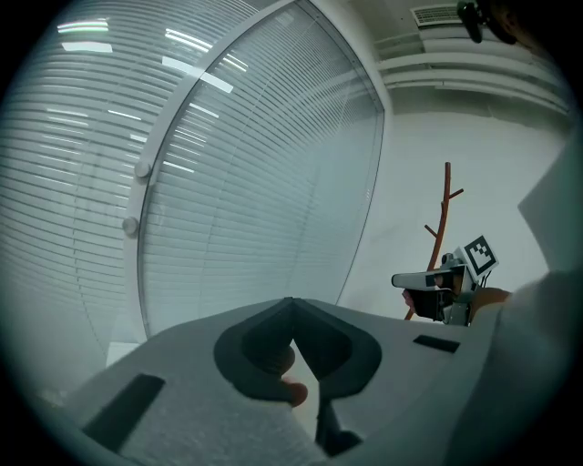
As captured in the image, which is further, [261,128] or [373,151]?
[373,151]

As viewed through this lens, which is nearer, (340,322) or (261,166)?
(340,322)

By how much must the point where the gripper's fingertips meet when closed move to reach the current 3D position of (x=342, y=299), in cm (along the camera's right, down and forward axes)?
(36.9, 46.8, 83.8)

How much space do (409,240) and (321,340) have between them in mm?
1013

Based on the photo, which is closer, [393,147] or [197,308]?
[197,308]

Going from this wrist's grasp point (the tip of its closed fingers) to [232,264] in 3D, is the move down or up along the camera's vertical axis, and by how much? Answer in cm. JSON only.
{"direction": "down", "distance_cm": 3.9}

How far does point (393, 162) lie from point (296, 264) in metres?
1.053

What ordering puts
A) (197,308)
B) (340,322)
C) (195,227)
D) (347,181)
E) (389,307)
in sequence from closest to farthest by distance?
(340,322) < (195,227) < (197,308) < (347,181) < (389,307)

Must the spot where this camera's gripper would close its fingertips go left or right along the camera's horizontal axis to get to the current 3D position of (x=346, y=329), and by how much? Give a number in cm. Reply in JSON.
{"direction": "right", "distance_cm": 2.0}

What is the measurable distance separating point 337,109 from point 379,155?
0.649 metres

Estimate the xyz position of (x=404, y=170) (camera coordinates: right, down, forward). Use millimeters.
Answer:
(829, -450, 798)

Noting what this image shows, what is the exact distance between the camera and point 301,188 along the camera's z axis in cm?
46.6

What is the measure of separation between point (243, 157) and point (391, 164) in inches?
42.80

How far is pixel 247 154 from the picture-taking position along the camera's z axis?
0.318m

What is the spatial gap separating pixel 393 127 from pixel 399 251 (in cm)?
105.2

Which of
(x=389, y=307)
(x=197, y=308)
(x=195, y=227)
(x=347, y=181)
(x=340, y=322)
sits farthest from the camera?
(x=389, y=307)

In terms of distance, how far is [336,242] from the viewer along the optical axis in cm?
71.8

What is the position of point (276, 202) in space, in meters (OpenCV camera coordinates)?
(-0.049, -0.089, 0.413)

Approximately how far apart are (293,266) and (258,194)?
0.308m

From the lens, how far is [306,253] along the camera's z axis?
567 mm

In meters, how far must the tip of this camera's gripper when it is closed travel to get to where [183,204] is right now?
0.305

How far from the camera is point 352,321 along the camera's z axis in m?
0.066

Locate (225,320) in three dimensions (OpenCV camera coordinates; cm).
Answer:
(-3.8, 5.1, 6.6)

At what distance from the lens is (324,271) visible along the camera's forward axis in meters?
0.710

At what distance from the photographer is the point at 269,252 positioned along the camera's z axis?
0.437 metres

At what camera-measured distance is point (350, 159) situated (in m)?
0.641

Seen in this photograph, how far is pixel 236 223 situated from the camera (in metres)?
0.346
